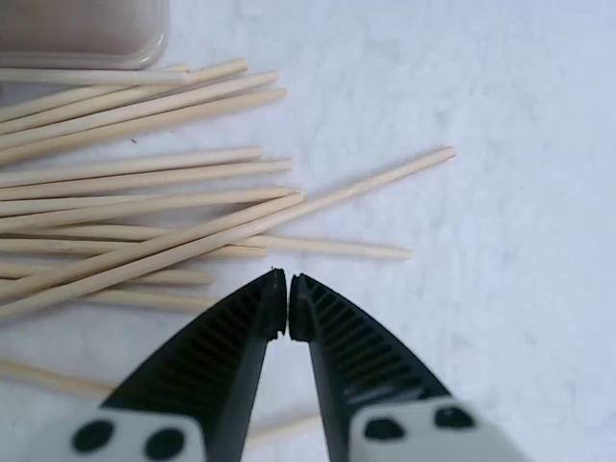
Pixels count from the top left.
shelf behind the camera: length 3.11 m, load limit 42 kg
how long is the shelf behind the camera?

3.11 m

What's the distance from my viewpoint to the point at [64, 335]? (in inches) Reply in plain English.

Roughly 6.5 inches.

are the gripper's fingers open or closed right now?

closed

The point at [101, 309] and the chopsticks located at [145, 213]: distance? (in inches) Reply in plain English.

Close to 1.6 inches.

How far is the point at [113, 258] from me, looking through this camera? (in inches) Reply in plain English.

Roughly 6.6 inches.

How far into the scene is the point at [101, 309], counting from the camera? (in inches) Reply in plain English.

Roughly 6.6 inches.

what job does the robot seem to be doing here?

picking up thin wooden sticks

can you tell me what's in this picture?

a black ribbed gripper hovers over a bunch of thin wooden sticks scattered on a pale surface, with part of a translucent container in the top left corner.

